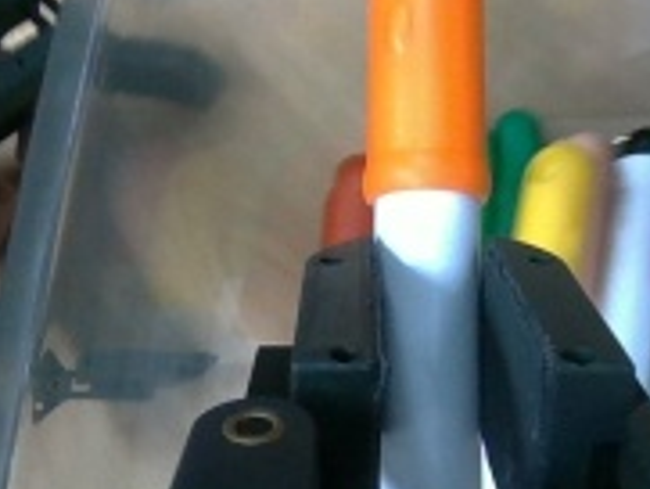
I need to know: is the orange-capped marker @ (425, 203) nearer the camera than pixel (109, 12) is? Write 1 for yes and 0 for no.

1

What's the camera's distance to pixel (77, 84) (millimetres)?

129 millimetres

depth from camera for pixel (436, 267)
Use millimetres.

99 millimetres

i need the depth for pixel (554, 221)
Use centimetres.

18 centimetres

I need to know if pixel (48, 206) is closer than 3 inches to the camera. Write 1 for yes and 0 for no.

0

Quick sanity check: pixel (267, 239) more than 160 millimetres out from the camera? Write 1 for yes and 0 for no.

1

